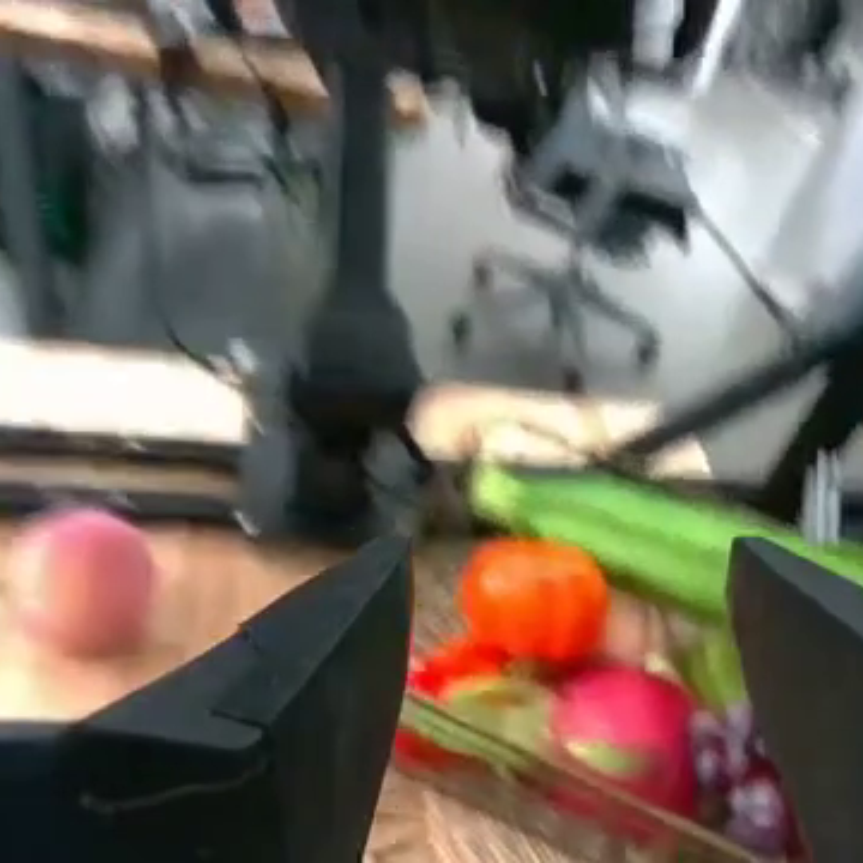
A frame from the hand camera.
Q1. Suppose a caption reads 'the orange-red pumpkin seen at (530, 595) appears on the right side of the peach seen at (80, 578)'. Is the caption in error?
A1. No

Q2. In standard pixel coordinates, does the peach seen at (80, 578) have a larger x-coordinate than the orange-red pumpkin seen at (530, 595)?
A2. No

